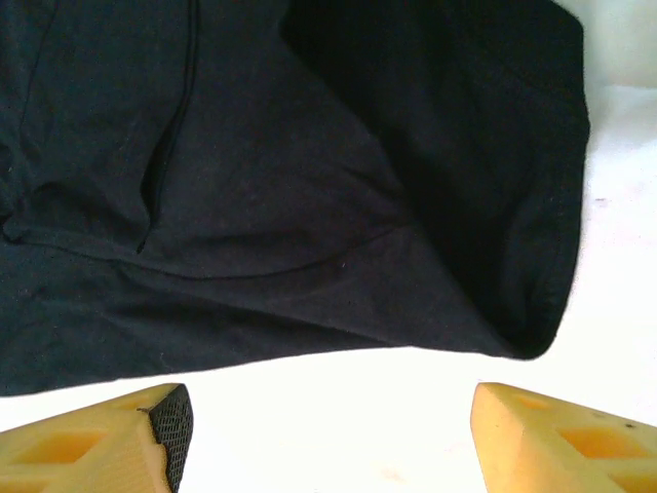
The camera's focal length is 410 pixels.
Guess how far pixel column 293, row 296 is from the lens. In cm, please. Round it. Close to 19 cm.
